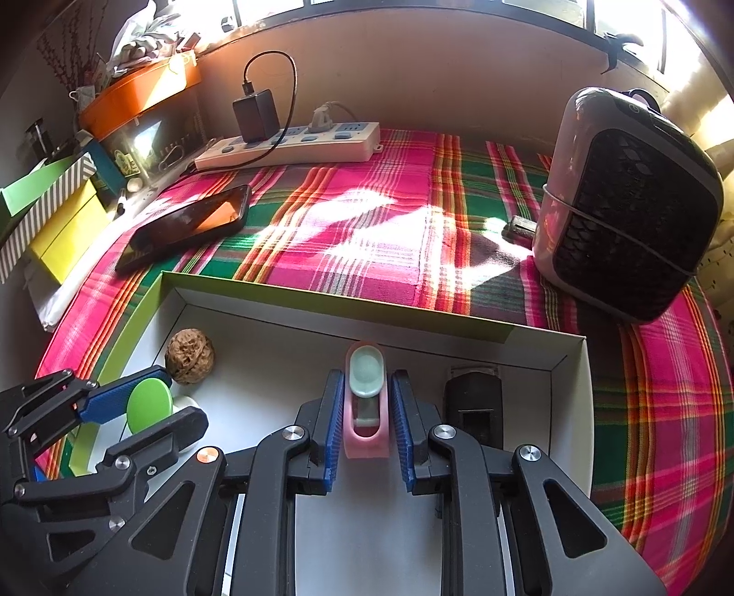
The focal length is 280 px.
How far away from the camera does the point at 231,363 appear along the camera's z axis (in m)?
0.145

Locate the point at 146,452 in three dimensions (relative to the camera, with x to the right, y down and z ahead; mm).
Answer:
(-88, 59, 77)

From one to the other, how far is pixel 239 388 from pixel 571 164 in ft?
0.688

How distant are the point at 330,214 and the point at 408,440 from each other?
0.611ft

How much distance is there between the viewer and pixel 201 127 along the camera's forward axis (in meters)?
0.408

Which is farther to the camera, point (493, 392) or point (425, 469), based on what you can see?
point (493, 392)

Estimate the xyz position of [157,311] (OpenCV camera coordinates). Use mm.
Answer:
(-134, 3, 147)

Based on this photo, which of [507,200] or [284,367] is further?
[507,200]

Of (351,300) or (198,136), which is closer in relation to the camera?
(351,300)

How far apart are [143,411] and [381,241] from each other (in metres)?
0.181

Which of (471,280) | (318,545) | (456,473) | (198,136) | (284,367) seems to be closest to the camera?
(456,473)

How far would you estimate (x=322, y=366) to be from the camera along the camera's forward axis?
0.460ft

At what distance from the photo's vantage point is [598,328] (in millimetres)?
137

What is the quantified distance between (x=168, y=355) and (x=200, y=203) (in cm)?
19.7

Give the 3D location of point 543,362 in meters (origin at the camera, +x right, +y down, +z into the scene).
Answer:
(0.089, 0.028, 0.119)

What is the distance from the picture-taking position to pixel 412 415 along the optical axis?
8.8 centimetres

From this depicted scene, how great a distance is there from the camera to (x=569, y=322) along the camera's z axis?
0.143 meters

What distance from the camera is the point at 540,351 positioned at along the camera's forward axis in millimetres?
113

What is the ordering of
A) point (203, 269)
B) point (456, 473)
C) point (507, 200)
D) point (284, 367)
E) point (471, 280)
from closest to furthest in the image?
point (456, 473) < point (284, 367) < point (471, 280) < point (203, 269) < point (507, 200)

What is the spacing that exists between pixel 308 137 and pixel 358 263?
20.3cm

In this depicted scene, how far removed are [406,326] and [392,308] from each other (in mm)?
13

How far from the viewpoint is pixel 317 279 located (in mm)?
177

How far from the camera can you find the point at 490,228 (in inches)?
7.74
